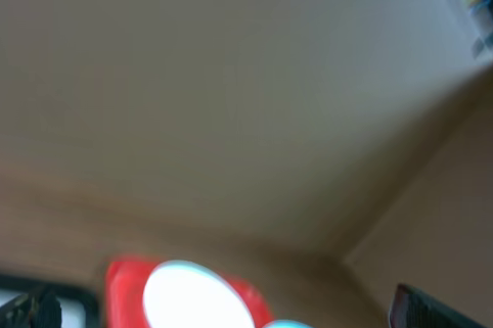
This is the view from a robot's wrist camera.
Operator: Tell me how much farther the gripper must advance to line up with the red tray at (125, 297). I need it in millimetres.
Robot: Approximately 267 mm.
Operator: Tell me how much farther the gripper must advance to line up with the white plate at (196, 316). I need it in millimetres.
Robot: Approximately 289 mm.
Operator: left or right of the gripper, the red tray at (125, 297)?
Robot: Left.
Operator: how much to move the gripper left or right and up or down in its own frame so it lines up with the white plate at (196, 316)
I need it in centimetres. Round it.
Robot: Left: 4 cm; down: 33 cm.
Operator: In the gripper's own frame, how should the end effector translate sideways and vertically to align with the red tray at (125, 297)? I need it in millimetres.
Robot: Left: 138 mm; down: 267 mm.
